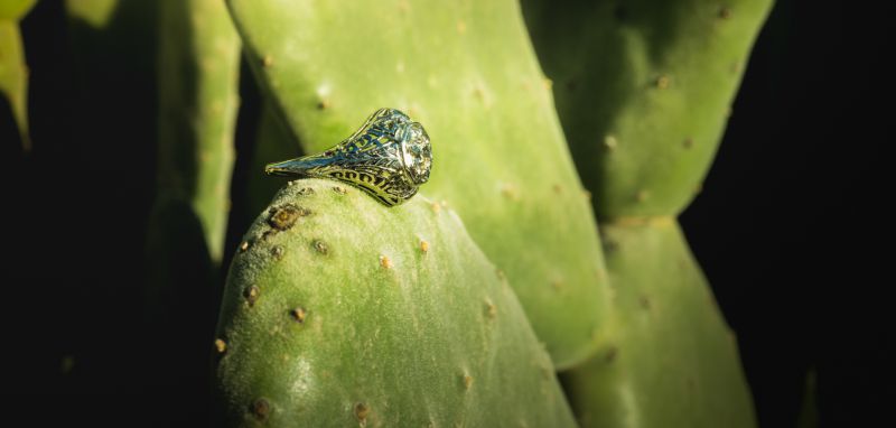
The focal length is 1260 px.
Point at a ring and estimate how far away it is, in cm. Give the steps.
Position in the image: (372, 158)
Edges: (264, 171), (430, 151)
Size in pixels = √((430 - 264)² + (171 - 151)²) = 167 px
Physical size ≈ 2.2 cm
Depth = focal length · physical size / size in pixels = 1260 · 2.2 / 167 = 16.6 cm
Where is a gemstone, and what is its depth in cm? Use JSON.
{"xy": [416, 151], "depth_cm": 16.7}
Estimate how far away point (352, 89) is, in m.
0.198
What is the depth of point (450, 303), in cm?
17.8
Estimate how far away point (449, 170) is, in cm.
21.6
